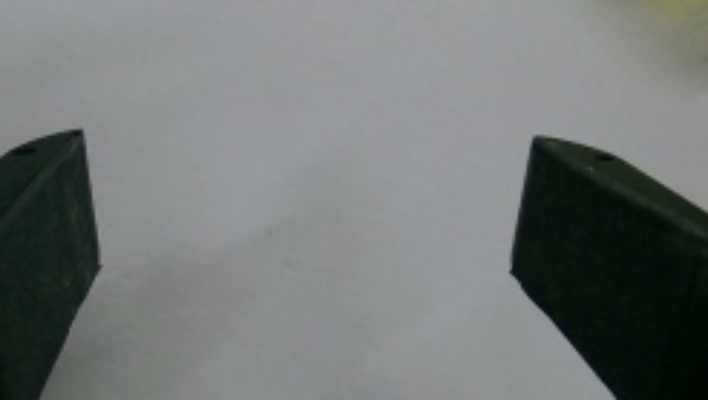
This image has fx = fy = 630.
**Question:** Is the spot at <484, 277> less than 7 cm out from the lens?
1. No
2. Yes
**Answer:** 1

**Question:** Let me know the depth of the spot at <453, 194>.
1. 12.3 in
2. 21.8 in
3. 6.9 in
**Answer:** 3

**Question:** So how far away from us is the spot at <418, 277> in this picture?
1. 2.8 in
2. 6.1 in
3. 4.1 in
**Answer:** 2

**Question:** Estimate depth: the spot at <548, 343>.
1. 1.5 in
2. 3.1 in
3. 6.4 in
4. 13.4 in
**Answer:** 3

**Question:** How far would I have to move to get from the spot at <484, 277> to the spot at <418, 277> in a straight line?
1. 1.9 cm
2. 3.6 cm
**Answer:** 1

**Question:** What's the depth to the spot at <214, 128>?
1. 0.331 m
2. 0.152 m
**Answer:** 2

